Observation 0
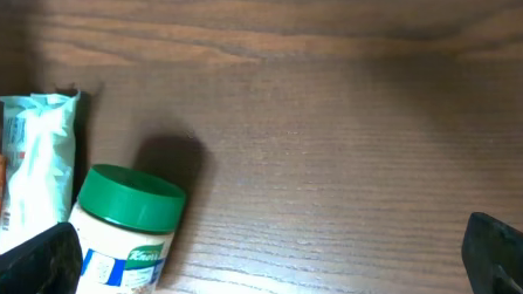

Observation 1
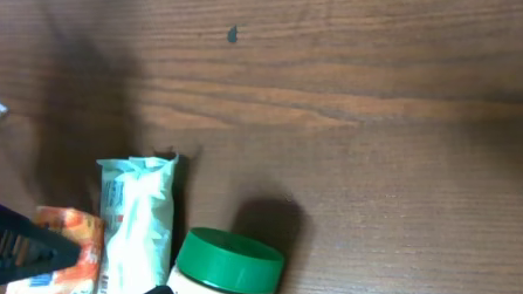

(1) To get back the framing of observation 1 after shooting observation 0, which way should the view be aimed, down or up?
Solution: Up.
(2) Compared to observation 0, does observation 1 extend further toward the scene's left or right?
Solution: Left.
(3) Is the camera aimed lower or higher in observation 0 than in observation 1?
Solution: Lower.
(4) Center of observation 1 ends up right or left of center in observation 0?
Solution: Left.
